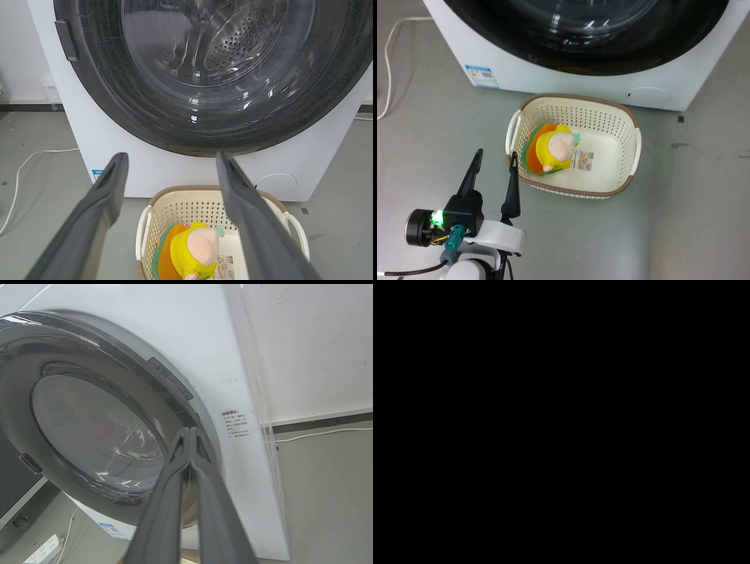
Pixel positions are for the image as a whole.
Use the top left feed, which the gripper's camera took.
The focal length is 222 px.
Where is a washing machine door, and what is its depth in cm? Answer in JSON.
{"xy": [216, 70], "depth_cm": 43.3}
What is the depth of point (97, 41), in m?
0.361
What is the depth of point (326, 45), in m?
0.334
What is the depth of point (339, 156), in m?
0.789
